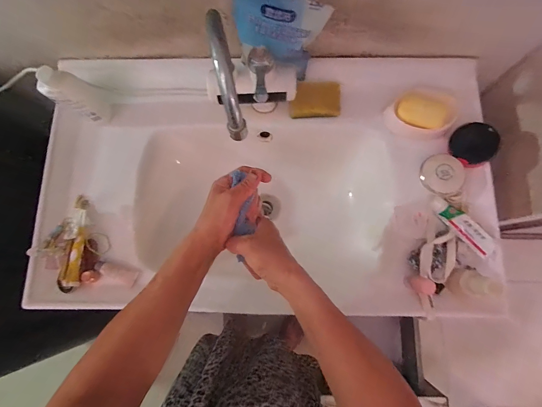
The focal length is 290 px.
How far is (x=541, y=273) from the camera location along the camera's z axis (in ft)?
3.883

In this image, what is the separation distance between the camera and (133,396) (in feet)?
1.035

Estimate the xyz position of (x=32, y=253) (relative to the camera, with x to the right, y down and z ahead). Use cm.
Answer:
(-38.2, 8.1, 46.9)

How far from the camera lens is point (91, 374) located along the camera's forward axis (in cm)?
29.9

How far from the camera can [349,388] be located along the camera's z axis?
1.033ft

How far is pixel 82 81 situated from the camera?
50.4 cm

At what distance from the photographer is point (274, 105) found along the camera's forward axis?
0.569m

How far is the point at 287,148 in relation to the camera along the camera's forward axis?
0.610 m

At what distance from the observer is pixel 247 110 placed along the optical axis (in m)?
0.560

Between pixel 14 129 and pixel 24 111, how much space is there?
0.046 meters

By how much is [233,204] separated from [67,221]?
0.317 m

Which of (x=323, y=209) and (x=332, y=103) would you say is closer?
(x=332, y=103)

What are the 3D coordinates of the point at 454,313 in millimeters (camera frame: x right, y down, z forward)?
(291, 174, 461)

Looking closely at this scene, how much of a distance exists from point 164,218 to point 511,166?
0.681m

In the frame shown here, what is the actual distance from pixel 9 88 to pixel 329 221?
2.314 feet

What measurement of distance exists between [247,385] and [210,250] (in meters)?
0.378

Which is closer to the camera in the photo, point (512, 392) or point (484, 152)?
point (484, 152)

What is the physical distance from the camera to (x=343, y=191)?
0.601 metres

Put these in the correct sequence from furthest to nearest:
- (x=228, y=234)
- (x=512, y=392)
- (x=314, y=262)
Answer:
(x=512, y=392)
(x=314, y=262)
(x=228, y=234)

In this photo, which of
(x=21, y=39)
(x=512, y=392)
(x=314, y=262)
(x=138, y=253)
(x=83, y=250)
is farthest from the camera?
(x=512, y=392)

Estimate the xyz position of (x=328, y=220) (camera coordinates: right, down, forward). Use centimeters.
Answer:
(12.1, 3.5, 60.9)

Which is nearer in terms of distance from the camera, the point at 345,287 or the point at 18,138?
the point at 345,287

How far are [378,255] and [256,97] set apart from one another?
34.8 centimetres
